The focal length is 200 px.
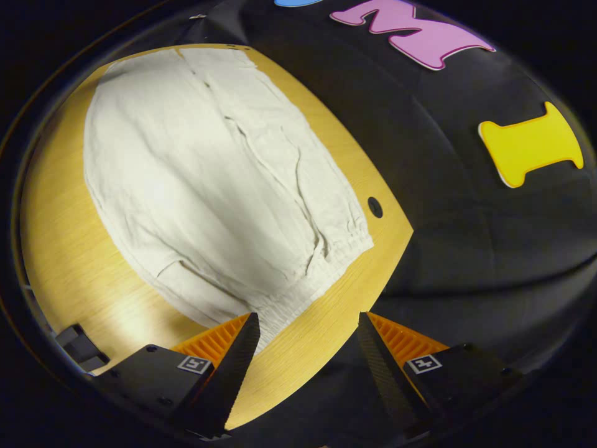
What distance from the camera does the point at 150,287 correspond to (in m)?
0.138

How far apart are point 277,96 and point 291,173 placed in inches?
11.68

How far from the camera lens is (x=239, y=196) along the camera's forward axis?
23.0cm

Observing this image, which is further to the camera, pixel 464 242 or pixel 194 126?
pixel 464 242

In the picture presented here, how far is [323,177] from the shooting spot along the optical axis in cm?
34.6

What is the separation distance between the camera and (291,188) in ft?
0.944

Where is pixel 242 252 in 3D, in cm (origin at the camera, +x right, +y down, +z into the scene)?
(-5.9, 3.3, 20.1)

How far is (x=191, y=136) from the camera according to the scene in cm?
21.5

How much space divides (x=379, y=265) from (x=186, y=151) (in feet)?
1.264

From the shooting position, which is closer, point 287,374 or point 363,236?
point 287,374

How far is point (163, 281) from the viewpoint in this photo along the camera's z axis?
0.143 m

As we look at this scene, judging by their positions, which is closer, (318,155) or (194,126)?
(194,126)

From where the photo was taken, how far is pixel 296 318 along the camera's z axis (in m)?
0.213

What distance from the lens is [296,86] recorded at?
19.46 inches

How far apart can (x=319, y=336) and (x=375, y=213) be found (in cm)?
31.5

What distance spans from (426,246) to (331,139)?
0.436 m

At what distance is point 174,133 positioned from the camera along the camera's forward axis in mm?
200

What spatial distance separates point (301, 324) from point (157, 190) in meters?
0.233

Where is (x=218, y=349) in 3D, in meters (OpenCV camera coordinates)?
(-0.044, 0.076, 0.082)

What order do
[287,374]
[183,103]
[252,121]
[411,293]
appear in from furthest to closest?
[411,293] > [252,121] > [183,103] > [287,374]

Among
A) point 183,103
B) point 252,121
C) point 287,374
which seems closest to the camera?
point 287,374

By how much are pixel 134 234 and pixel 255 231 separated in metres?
0.134

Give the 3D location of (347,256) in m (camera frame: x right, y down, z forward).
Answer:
(0.072, 0.053, 0.284)
